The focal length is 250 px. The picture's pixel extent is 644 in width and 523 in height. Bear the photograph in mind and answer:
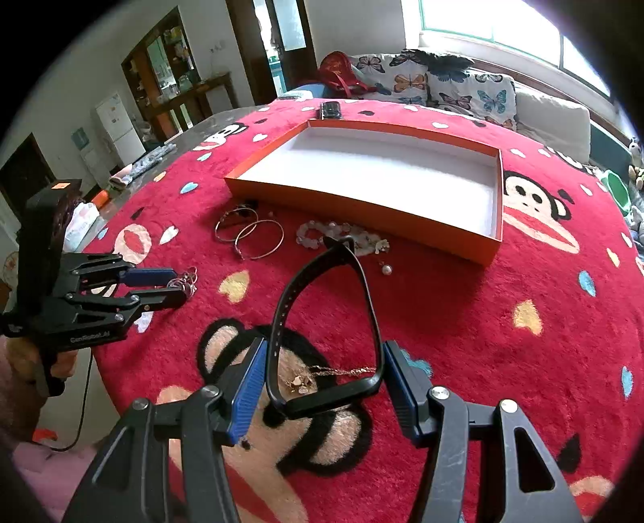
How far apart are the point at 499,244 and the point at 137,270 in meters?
0.30

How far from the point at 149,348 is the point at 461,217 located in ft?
1.01

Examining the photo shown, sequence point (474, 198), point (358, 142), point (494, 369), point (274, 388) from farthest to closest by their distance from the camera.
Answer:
1. point (358, 142)
2. point (474, 198)
3. point (494, 369)
4. point (274, 388)

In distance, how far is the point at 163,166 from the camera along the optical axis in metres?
0.46

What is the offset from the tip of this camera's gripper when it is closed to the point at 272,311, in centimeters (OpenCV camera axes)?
(-3.8, -1.2, 4.9)

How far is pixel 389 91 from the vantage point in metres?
1.25

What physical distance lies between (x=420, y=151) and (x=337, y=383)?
29.7cm

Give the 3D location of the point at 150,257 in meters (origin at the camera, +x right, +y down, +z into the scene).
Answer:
(-0.207, -0.025, 0.246)

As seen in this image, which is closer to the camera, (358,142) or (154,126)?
(358,142)

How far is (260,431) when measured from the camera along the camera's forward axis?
12.8cm

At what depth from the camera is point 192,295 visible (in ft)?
0.66

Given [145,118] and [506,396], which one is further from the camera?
[145,118]

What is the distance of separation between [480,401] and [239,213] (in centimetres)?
28.1

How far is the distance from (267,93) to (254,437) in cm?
301.1

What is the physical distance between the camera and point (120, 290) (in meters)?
0.22

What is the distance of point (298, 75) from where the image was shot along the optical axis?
2008 mm

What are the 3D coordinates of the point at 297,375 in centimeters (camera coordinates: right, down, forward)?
(-1.6, 6.1, 14.8)

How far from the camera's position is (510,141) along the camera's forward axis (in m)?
0.30

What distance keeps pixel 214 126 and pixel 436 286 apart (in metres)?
0.71

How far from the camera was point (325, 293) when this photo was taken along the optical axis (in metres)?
0.18

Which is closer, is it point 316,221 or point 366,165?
point 316,221

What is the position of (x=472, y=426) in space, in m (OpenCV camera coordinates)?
(0.047, 0.046, 0.057)

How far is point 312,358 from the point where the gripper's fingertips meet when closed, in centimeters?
2.9

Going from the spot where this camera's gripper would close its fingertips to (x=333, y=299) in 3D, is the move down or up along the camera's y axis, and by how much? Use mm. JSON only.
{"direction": "up", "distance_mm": 22}

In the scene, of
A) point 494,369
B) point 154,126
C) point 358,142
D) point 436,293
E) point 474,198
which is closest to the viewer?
point 494,369

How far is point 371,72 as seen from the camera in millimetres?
1203

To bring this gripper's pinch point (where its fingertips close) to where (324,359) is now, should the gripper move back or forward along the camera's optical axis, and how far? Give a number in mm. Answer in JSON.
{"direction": "forward", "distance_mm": 22}
